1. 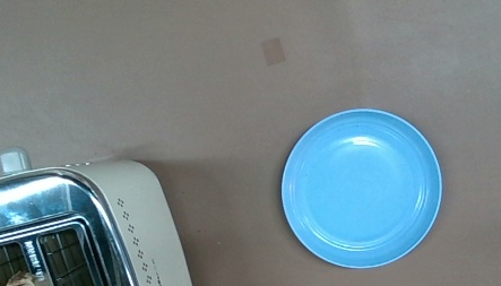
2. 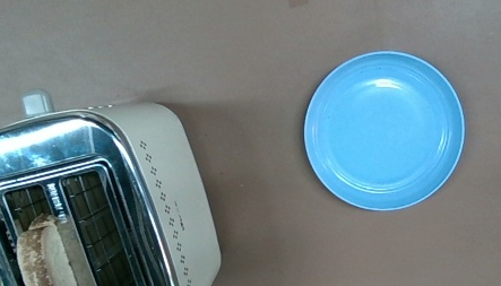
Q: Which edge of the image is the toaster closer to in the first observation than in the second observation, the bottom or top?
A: bottom
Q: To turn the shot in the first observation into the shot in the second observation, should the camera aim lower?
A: yes
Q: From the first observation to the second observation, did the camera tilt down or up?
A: down
